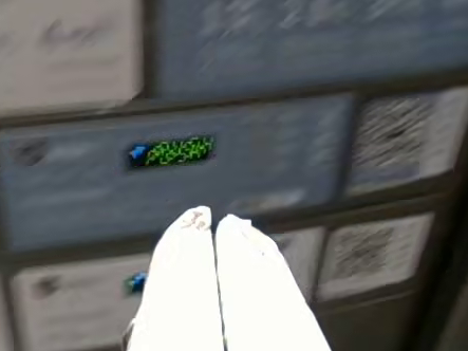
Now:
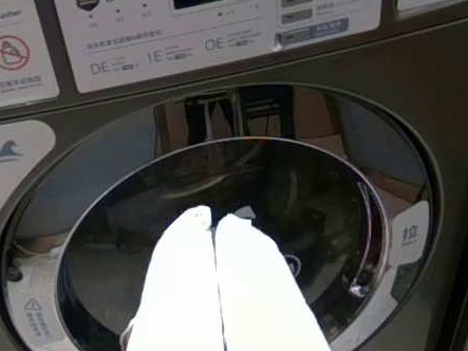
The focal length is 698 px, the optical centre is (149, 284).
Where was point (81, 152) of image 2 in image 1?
out of view
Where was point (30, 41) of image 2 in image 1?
out of view
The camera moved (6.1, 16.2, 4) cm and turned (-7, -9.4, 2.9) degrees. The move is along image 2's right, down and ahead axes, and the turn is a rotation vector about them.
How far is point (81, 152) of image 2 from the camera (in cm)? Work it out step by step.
In image 1: out of view, so can't triangulate
Depth ≈ 68.8 cm
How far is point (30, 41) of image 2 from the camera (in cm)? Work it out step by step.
In image 1: out of view, so can't triangulate
Depth ≈ 58.9 cm
